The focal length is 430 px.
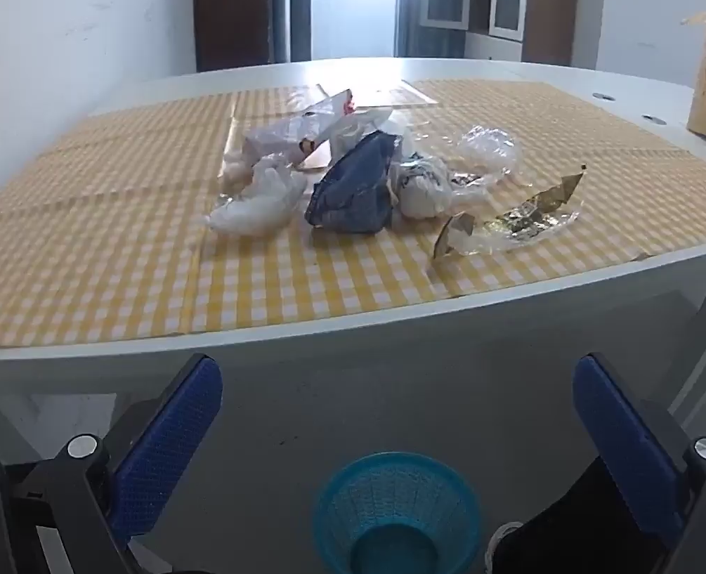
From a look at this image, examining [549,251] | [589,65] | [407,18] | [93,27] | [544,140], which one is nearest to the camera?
[549,251]

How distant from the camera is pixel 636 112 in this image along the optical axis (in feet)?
2.975

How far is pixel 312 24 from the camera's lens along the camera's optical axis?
3.270 m

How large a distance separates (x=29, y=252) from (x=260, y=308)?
22.8 cm

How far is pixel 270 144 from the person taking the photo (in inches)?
15.06

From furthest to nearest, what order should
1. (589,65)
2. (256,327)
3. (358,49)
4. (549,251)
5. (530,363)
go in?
(358,49) → (589,65) → (530,363) → (549,251) → (256,327)

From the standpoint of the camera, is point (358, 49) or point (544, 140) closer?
point (544, 140)

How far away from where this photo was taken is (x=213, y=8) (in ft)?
6.735

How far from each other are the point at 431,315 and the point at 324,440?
805 mm

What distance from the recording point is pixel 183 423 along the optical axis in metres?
0.096

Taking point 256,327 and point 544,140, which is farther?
point 544,140

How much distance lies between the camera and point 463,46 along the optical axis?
9.758 ft

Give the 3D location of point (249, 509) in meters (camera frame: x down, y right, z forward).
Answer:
(0.491, -0.236, 0.841)

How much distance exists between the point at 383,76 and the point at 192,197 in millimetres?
651

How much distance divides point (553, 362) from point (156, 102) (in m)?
1.250

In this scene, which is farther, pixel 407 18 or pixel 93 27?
pixel 407 18

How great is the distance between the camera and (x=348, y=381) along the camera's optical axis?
115.1 cm

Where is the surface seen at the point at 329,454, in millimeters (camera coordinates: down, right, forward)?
(397, -62, 971)

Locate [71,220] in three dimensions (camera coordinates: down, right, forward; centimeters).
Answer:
(-5.4, -26.9, 34.3)

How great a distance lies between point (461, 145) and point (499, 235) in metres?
0.160

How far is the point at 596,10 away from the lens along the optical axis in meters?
1.929

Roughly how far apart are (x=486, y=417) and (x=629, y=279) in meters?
0.815

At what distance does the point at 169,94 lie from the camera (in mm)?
684
